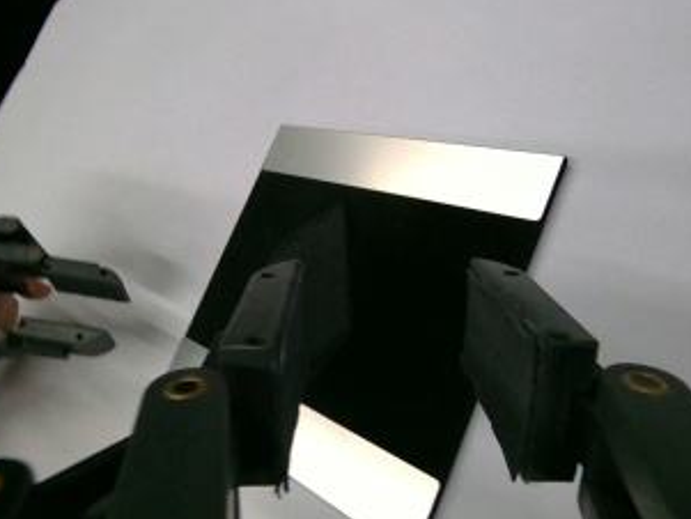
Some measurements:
| camera depth of the plate seen at (409,177) (cm) | 23 |
| farther object (the point at (251,51) | the point at (506,508)) | point at (251,51) |
| depth of the point at (138,276) (cm) | 31 |
